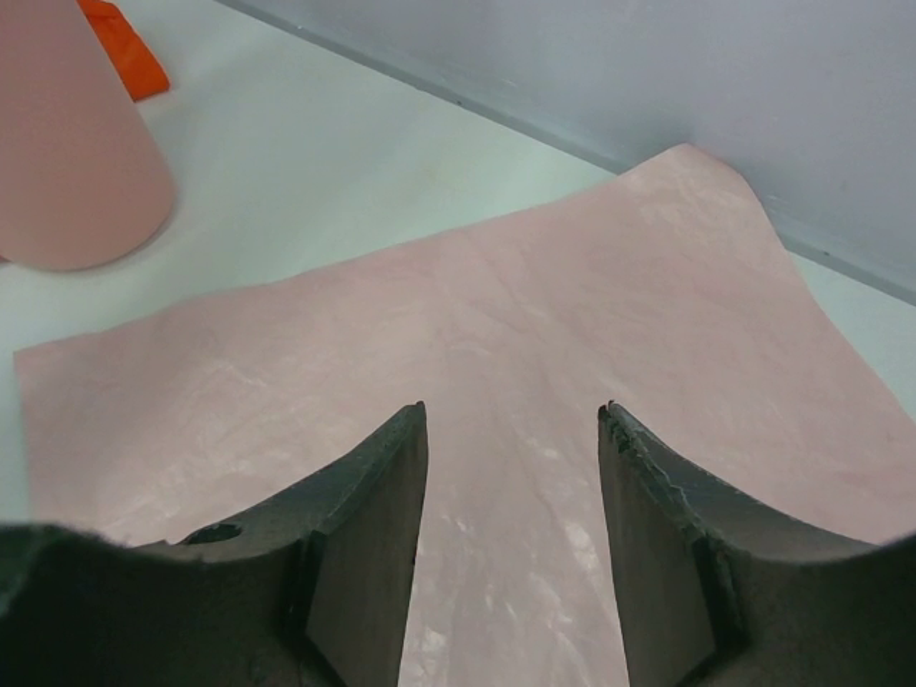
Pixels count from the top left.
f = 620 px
[request] is the gripper right of the pink sheet at (620,294)
[reply] no
[request] how far forward along the gripper's axis is the pink sheet at (620,294) relative to the finger tips
Report lengths in centimetres.
[reply] ~24.1 cm
